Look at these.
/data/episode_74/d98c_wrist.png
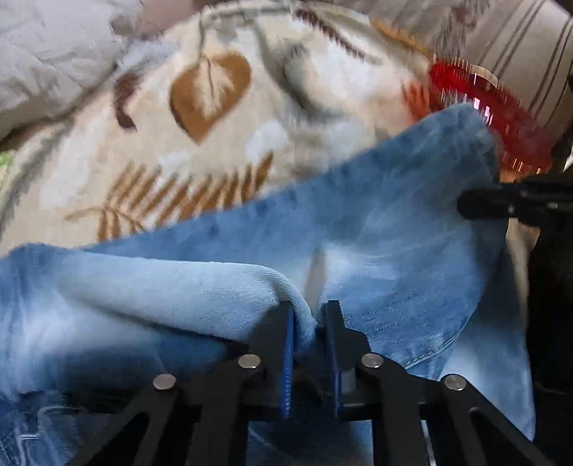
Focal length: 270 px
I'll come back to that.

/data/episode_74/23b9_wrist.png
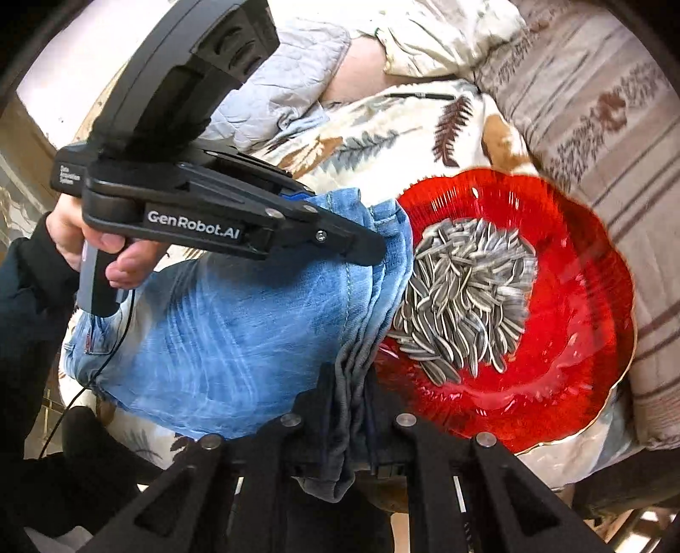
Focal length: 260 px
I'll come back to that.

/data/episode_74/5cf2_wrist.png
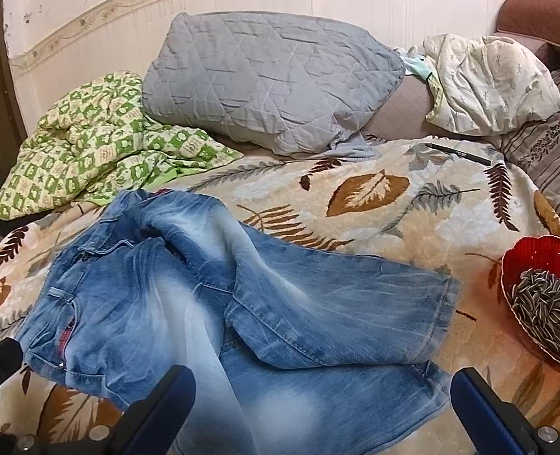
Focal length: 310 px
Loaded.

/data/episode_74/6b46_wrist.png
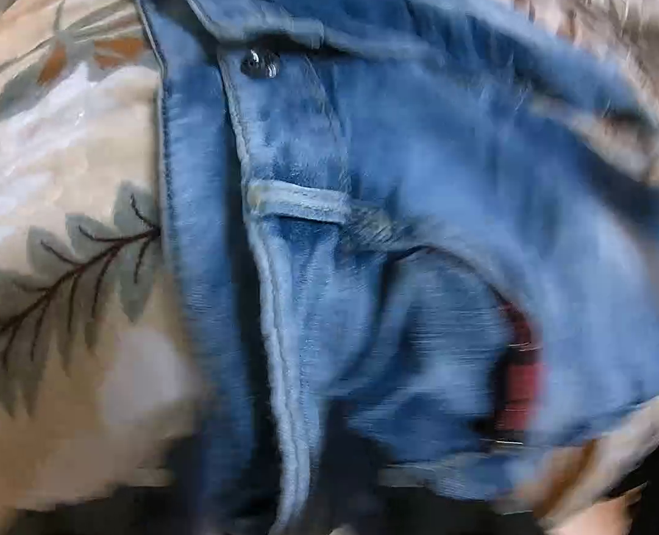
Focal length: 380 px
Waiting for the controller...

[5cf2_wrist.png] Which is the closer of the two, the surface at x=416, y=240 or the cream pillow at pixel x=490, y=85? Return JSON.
{"answer": "surface at x=416, y=240"}
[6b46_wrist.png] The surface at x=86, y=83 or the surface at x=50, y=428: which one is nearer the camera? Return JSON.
{"answer": "surface at x=50, y=428"}
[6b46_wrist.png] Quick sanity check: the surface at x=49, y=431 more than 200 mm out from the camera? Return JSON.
{"answer": false}
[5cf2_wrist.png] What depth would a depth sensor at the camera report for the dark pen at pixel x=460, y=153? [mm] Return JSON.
{"answer_mm": 568}
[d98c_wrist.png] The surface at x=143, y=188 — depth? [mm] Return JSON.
{"answer_mm": 207}
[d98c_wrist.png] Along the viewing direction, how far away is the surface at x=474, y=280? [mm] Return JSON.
{"answer_mm": 141}
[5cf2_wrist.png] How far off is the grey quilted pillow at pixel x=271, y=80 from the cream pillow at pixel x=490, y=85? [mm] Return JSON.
{"answer_mm": 503}
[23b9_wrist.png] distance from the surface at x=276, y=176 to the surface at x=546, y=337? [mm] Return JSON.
{"answer_mm": 210}
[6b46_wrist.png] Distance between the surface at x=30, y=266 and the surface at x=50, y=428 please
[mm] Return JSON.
{"answer_mm": 68}
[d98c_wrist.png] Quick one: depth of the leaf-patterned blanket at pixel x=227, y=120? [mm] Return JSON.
{"answer_mm": 249}
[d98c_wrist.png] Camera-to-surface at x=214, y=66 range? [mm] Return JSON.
{"answer_mm": 292}
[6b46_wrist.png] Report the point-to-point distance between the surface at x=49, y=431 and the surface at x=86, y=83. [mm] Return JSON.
{"answer_mm": 184}
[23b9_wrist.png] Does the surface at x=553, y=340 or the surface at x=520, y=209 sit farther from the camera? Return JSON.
{"answer": "surface at x=520, y=209"}
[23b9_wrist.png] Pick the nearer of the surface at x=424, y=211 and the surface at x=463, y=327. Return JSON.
{"answer": "surface at x=463, y=327"}
